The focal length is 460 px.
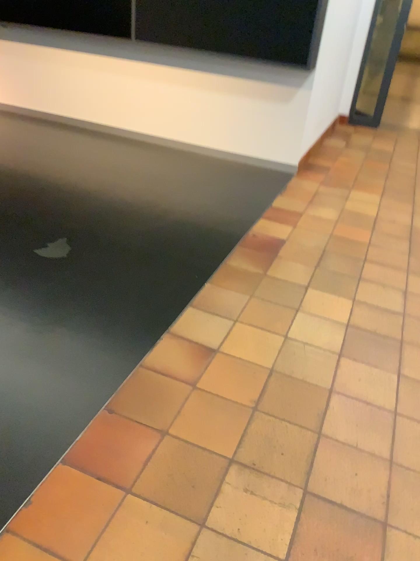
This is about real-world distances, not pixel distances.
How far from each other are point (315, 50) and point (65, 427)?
337cm

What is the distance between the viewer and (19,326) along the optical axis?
2047 millimetres

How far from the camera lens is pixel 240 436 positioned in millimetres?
1642

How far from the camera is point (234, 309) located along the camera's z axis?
7.56 feet

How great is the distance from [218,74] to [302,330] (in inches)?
107

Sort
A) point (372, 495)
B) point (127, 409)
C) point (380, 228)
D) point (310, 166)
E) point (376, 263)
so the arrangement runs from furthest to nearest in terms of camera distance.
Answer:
point (310, 166) > point (380, 228) > point (376, 263) > point (127, 409) > point (372, 495)

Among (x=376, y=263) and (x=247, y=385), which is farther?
(x=376, y=263)

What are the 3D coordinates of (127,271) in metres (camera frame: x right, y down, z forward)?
(-0.45, -0.01, 2.51)

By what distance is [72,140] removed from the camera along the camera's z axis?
455 cm

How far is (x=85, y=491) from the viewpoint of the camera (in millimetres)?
1415

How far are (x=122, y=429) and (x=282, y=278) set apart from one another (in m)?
1.31

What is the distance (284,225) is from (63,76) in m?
3.02

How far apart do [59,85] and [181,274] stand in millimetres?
3279

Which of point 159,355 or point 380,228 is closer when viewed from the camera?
point 159,355

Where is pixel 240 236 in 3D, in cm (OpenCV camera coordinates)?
(20, -24, 298)

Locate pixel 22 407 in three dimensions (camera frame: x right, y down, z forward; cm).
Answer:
(-67, 48, 166)

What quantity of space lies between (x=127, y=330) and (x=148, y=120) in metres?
3.01

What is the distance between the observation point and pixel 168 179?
376cm

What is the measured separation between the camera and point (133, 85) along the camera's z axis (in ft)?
14.5

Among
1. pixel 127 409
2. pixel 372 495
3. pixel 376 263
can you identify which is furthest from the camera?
pixel 376 263

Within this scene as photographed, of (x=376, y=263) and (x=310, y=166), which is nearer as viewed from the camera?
(x=376, y=263)

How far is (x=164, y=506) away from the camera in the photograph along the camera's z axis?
4.57 ft

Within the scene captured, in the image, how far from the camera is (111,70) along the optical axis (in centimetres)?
444
